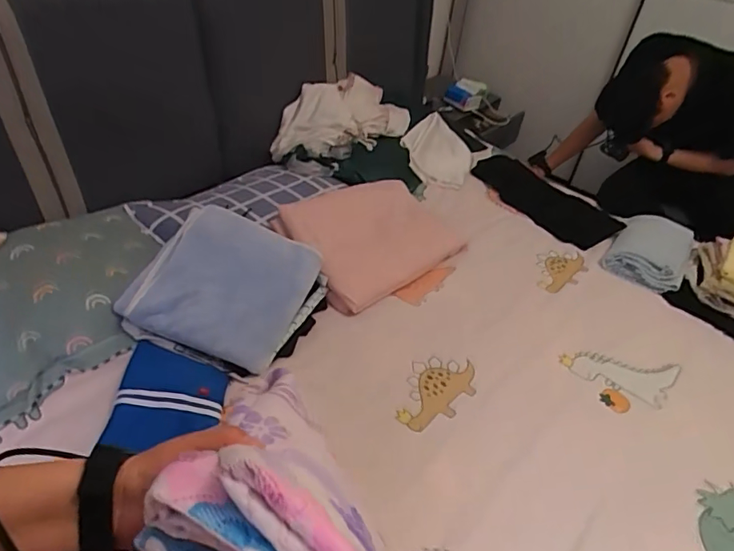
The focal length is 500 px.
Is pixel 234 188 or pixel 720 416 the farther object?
pixel 234 188

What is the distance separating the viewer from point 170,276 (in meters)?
1.089

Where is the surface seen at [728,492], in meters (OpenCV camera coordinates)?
(0.677, 0.406, 0.958)

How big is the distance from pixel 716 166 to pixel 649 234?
0.385m

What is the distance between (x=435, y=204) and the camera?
1.530m

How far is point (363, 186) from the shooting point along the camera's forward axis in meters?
1.434

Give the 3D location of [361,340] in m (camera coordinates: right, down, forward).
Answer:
(-0.013, 0.149, 1.150)

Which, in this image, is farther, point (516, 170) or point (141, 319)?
point (516, 170)

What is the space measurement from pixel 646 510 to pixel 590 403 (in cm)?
22.6

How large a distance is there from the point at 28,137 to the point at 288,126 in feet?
2.355

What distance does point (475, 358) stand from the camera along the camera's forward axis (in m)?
1.130

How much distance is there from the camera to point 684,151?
1696 mm

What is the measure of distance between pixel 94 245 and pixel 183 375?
395 millimetres

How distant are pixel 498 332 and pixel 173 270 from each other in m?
0.762

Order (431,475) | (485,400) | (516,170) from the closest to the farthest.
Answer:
1. (431,475)
2. (485,400)
3. (516,170)

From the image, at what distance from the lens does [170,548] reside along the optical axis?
0.951 ft

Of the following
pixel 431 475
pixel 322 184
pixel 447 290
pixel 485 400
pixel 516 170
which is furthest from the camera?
pixel 516 170

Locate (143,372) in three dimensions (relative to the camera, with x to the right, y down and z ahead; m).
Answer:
(-0.461, 0.200, 1.021)

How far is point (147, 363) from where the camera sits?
1031mm

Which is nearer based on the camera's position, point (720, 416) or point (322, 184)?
point (720, 416)

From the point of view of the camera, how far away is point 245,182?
4.730ft

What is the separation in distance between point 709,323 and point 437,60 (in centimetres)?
150.9

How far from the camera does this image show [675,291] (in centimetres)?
136.6
